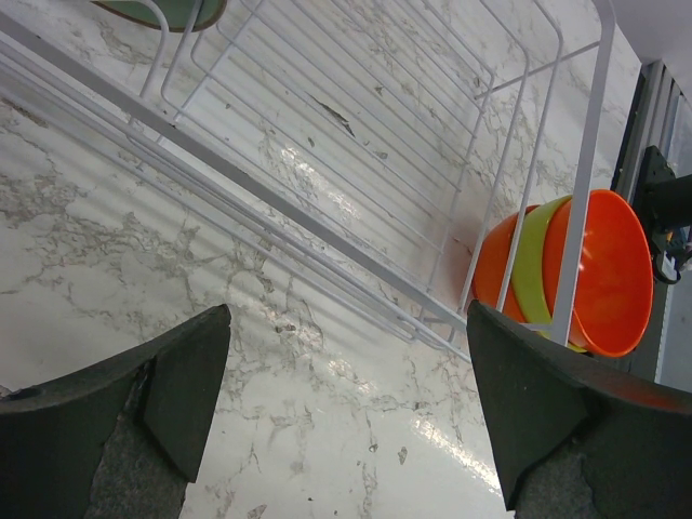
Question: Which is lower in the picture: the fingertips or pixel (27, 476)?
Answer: pixel (27, 476)

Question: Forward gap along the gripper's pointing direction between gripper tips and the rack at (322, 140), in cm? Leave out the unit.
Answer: 17.5

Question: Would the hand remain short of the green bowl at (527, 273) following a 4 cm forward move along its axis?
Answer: yes

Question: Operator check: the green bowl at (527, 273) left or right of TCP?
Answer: right

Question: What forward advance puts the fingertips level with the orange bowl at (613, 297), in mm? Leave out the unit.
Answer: 98

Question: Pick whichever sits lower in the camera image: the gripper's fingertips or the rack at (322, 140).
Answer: the gripper's fingertips

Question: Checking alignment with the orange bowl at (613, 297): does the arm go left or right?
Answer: right

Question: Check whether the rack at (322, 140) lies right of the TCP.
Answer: no

